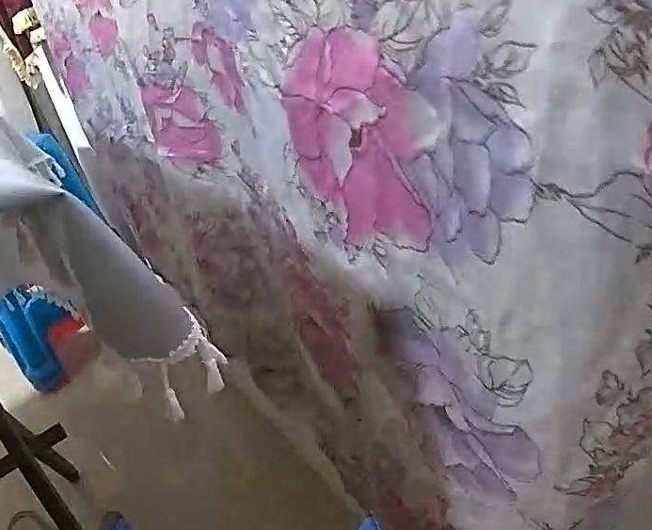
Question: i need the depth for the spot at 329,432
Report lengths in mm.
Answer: 510

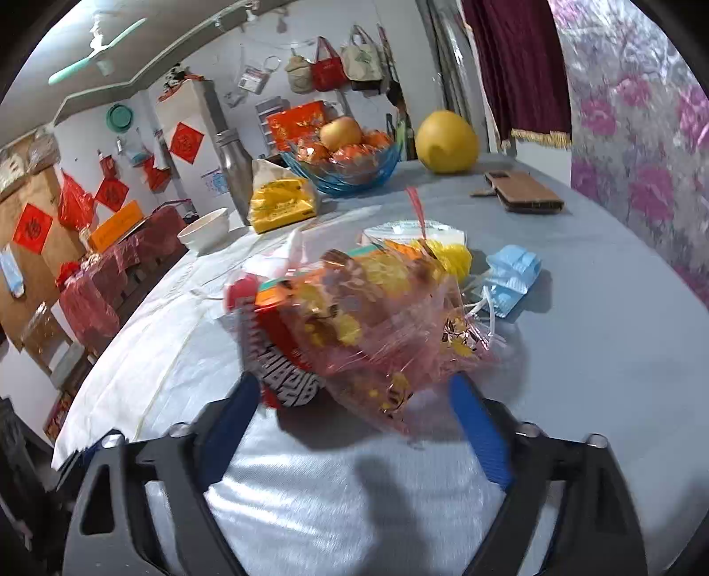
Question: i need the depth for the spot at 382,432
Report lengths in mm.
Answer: 140

